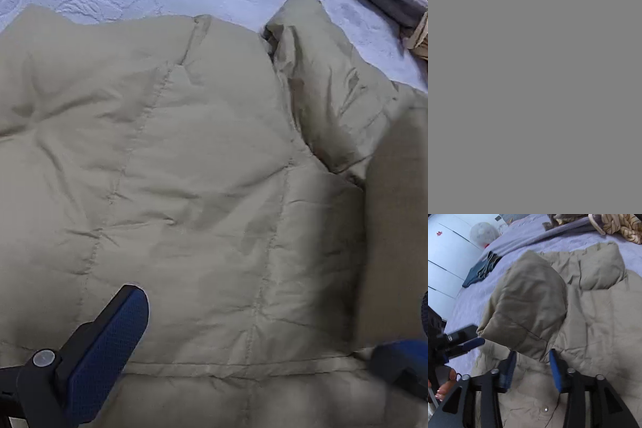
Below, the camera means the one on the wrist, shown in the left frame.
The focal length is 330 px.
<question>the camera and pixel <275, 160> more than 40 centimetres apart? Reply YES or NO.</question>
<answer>NO</answer>
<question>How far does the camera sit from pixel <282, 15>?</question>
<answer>22.1 centimetres</answer>
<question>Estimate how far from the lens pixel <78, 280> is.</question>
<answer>14.2 centimetres</answer>
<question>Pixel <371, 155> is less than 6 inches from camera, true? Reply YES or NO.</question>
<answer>NO</answer>
